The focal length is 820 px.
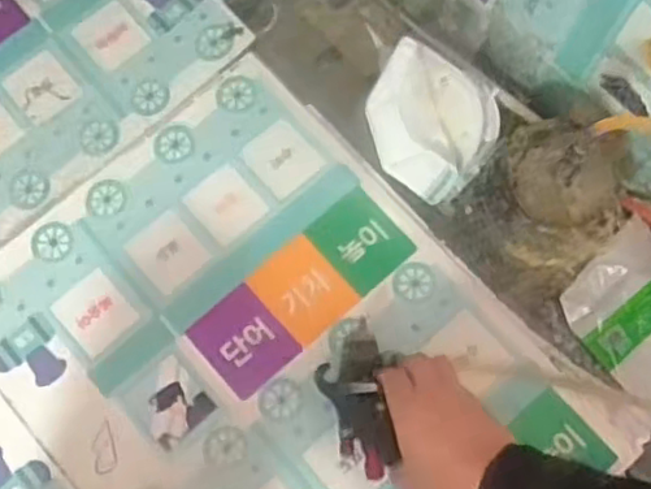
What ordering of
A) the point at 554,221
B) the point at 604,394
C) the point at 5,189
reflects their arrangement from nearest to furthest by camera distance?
the point at 554,221 → the point at 604,394 → the point at 5,189

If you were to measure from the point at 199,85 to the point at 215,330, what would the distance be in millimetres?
251

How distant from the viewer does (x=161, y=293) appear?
0.772 meters

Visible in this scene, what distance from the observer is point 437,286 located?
761 mm

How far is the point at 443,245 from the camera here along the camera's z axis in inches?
30.22

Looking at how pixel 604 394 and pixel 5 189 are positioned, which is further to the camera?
pixel 5 189

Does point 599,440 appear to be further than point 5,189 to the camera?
No

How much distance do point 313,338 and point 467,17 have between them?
342mm

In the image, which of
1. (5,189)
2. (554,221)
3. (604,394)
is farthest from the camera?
(5,189)

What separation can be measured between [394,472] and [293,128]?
35.0 cm

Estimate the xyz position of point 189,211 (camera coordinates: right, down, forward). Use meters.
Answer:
(-0.131, -0.031, 0.796)

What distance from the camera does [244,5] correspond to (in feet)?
2.861

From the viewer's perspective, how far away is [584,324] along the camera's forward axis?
74.6 centimetres

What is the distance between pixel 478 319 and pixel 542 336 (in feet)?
0.211

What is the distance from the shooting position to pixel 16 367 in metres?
0.758

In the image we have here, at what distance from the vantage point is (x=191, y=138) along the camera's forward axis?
0.817 meters

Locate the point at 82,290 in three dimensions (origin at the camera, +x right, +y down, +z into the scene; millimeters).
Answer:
(-229, 44, 781)

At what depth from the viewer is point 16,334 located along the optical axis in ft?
2.516

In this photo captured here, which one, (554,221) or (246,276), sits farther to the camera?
(246,276)

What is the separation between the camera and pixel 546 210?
66.2 cm

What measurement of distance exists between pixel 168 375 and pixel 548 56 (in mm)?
447

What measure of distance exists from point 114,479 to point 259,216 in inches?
10.76

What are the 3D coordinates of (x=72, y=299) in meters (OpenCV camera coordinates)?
(-0.238, 0.052, 0.777)
